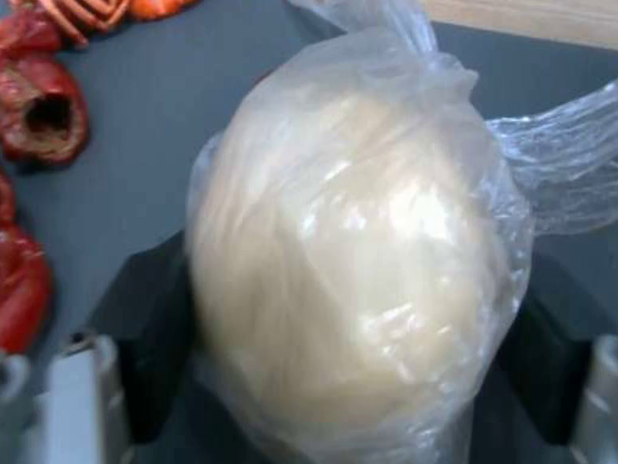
**Question:** what is distance of the spot at pixel (x=499, y=395) to the camera
1) 11.2 cm 2) 8.0 cm
**Answer:** 1) 11.2 cm

**Question:** Distance of the spot at pixel (x=178, y=183) relative to the spot at pixel (x=45, y=119)?
1) 10.9 cm 2) 5.3 cm 3) 2.5 cm 4) 22.6 cm
**Answer:** 2) 5.3 cm

**Question:** I need the actual distance from the spot at pixel (x=30, y=159) to the spot at pixel (x=499, y=395), not the on-screen one.
1) 23.5 cm 2) 33.5 cm 3) 47.9 cm 4) 16.4 cm
**Answer:** 4) 16.4 cm

**Question:** Camera-to-spot at pixel (x=178, y=183) range?
1) 13.7 cm 2) 27.0 cm 3) 7.0 cm 4) 53.0 cm
**Answer:** 1) 13.7 cm

**Question:** Checking: how far is the spot at pixel (x=45, y=119) from my camera right now?
1) 3.8 cm 2) 7.2 cm 3) 13.8 cm 4) 26.3 cm
**Answer:** 3) 13.8 cm

**Question:** Need depth of the spot at pixel (x=600, y=150) from the camera.
1) 3.2 cm 2) 15.1 cm 3) 7.0 cm 4) 1.5 cm
**Answer:** 2) 15.1 cm

**Question:** how far is it the spot at pixel (x=54, y=110) to the spot at pixel (x=36, y=183)
1) 3.3 cm 2) 2.1 cm
**Answer:** 2) 2.1 cm

